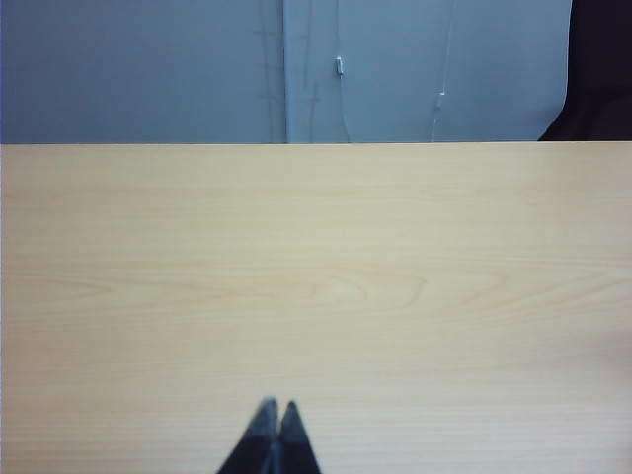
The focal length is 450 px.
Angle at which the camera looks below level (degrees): 30
